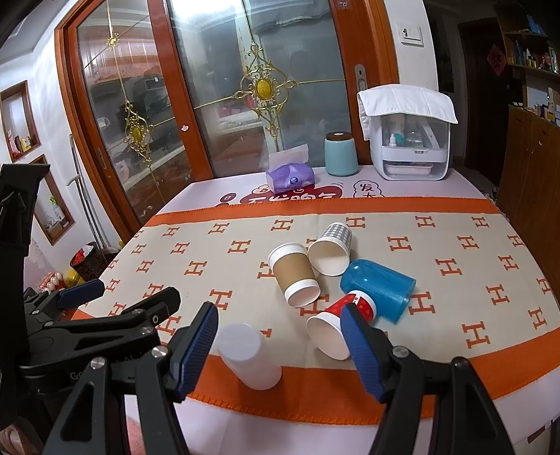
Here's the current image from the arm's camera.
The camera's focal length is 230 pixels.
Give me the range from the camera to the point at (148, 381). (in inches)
Maybe 2.2 inches.
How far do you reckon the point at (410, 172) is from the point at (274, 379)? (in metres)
Just about 0.677 metres.
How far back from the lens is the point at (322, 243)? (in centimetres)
Somewhere near 36.8 centimetres.
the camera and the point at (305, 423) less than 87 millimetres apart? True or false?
False.
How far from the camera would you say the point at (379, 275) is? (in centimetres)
29.9 centimetres.
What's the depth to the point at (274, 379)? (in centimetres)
The point at (274, 379) sits about 23.5 centimetres away.
